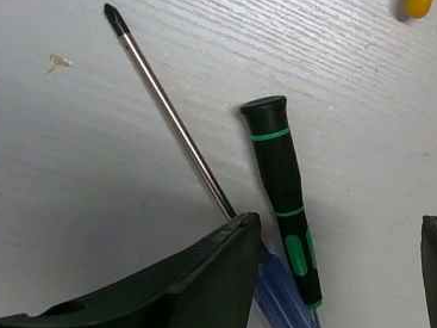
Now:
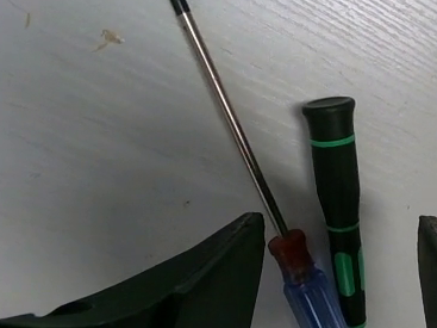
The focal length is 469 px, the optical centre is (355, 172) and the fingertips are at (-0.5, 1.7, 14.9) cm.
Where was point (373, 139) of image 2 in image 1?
[308, 132]
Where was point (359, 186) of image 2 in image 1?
[299, 173]
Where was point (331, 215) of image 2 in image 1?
[277, 201]
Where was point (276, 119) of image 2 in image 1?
[218, 121]
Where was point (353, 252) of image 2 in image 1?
[301, 233]
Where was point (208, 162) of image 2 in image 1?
[160, 166]
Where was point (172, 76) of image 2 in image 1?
[119, 92]
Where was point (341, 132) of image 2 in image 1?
[276, 125]
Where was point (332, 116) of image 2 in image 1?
[267, 111]
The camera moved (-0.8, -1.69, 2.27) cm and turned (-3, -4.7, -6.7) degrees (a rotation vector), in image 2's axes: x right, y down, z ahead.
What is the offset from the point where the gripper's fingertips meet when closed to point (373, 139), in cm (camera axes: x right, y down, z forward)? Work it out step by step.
Match in image 1: (308, 132)
Lens distortion: small
With the camera's turn undone = (308, 132) rotated by (3, 4.7, 6.7) degrees = (353, 104)
Parallax in y = 104 - 139 = -35 px
Pixels from centre = 104 - 172 = -68 px
Depth = (focal length * move down - pixels from centre * move ahead) / parallax = (469 * (-1.69) - (-68) * 2.27) / (-35) = (-792.61 - (-154.36)) / (-35) = -638.25 / (-35) = 18.2 cm
Right of the camera = (x - centre x) * depth / focal length = (373 - 355) * 18.2 / 469 = 0.7 cm
Down from the camera = (y - centre y) * depth / focal length = (139 - 172) * 18.2 / 469 = -1.3 cm
From the fingertips = (right, down, depth) - fingertips = (0.7, -1.3, 18.2) - (-0.5, 1.7, 14.9) = (1.2, -3.0, 3.3) cm
Between the fingers? no
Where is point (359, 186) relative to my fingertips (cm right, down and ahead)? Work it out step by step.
Match in image 1: (299, 173)
Lens distortion: small
With the camera's turn undone = (299, 173) rotated by (3, 4.7, 6.7) degrees = (339, 144)
Parallax in y = 144 - 186 = -42 px
Pixels from centre = 144 - 172 = -28 px
Depth = (focal length * move down - pixels from centre * move ahead) / parallax = (469 * (-1.69) - (-28) * 2.27) / (-42) = (-792.61 - (-63.56)) / (-42) = -729.05 / (-42) = 17.4 cm
Right of the camera = (x - centre x) * depth / focal length = (359 - 355) * 17.4 / 469 = 0.1 cm
Down from the camera = (y - centre y) * depth / focal length = (186 - 172) * 17.4 / 469 = 0.5 cm
From the fingertips = (right, down, depth) - fingertips = (0.1, 0.5, 17.4) - (-0.5, 1.7, 14.9) = (0.6, -1.2, 2.5) cm
Between the fingers? no
